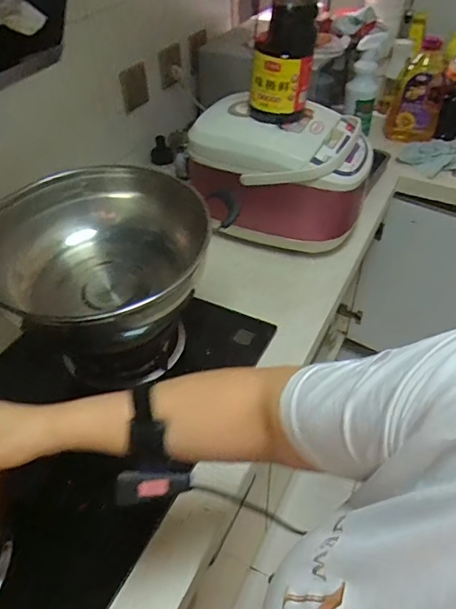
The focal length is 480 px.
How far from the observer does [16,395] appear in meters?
0.826

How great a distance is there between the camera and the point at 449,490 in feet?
0.820

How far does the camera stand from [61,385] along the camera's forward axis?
2.734ft

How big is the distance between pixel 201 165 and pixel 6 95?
2.006 feet

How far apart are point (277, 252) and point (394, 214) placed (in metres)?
0.522

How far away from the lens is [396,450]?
0.954 ft

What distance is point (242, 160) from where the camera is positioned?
95.1 cm

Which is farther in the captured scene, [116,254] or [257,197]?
[257,197]

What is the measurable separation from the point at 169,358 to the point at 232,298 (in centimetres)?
19.3

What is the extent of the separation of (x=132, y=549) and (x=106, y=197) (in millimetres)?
589

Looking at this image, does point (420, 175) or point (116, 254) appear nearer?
point (116, 254)

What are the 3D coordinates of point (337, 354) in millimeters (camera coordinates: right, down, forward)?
(440, 200, 1921)

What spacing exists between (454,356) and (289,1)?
80.5 cm

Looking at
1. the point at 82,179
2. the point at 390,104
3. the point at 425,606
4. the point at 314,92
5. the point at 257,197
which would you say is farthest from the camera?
the point at 390,104

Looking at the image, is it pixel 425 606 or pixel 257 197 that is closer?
pixel 425 606

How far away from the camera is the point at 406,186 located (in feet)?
4.368

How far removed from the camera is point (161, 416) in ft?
1.424

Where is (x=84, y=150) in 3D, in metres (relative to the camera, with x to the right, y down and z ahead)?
(-0.409, -0.438, 1.362)

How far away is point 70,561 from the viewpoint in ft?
2.580

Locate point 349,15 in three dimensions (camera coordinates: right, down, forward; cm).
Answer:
(33.6, -79.5, 132.4)

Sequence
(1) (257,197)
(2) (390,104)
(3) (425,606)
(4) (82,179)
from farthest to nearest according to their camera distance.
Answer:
(2) (390,104) → (1) (257,197) → (4) (82,179) → (3) (425,606)

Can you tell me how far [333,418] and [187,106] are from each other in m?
1.201

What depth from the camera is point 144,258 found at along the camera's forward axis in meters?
0.829
